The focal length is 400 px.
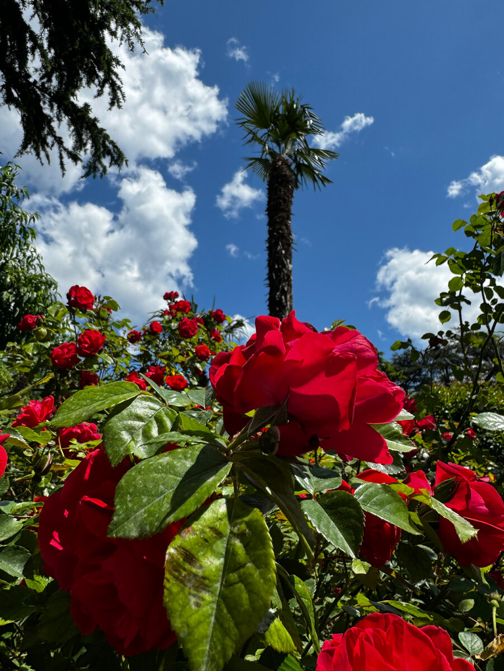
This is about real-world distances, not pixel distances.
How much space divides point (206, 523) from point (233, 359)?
6.6 inches

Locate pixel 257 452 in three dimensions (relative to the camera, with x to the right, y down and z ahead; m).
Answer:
(0.01, 0.11, 0.37)

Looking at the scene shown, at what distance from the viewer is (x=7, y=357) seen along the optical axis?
2.88 meters

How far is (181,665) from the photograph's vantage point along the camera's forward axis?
0.45m

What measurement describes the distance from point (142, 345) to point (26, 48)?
6575 mm

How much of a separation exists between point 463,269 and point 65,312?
2503 mm

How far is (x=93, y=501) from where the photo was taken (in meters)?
0.35

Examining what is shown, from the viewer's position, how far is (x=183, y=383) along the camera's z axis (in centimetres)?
212

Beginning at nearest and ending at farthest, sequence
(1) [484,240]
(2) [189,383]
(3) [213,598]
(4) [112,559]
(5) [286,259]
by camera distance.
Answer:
(3) [213,598], (4) [112,559], (1) [484,240], (2) [189,383], (5) [286,259]

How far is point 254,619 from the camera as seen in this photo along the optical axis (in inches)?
10.2

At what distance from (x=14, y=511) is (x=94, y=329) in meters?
1.79

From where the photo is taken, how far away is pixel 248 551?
29 cm

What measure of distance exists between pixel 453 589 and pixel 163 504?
2.30 ft

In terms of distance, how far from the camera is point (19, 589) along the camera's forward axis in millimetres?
523

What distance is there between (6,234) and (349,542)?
41.8 ft

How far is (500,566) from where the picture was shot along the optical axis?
124 cm

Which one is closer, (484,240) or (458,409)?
(484,240)

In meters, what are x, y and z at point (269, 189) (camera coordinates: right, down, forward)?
(0.28, -2.40, 6.58)

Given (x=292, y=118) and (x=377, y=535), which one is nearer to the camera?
(x=377, y=535)

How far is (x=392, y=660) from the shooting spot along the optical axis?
35cm

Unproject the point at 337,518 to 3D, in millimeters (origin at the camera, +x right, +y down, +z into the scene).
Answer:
(87, 187, 409)

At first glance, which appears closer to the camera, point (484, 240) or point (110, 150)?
point (484, 240)

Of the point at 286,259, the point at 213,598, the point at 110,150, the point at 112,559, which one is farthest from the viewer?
the point at 110,150
